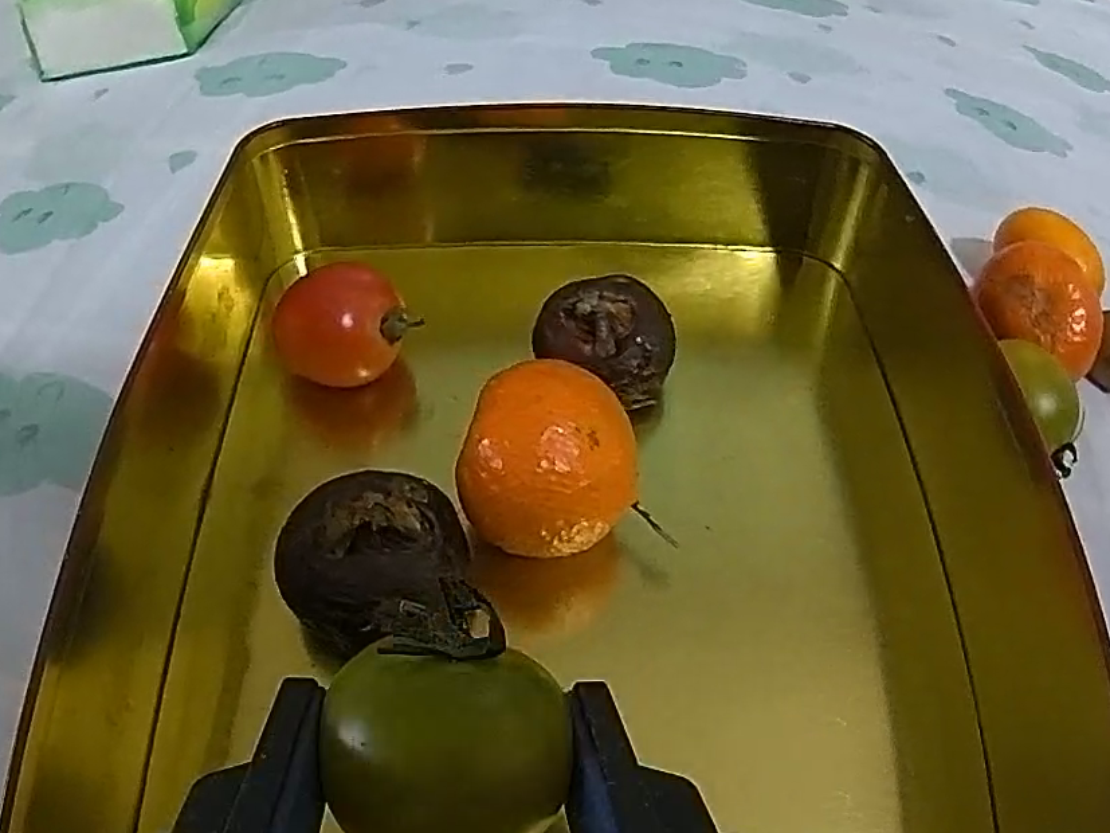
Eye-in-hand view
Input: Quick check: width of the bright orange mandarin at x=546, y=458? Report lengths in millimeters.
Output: 35
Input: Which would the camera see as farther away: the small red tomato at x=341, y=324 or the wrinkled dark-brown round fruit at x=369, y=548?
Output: small red tomato
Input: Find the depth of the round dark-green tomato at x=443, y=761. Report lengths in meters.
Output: 0.101
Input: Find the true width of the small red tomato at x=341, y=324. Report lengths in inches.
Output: 1.3
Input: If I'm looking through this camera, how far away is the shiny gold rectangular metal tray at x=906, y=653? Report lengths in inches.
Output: 6.2
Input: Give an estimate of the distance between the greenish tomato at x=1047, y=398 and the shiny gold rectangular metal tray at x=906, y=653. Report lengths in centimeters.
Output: 7.3
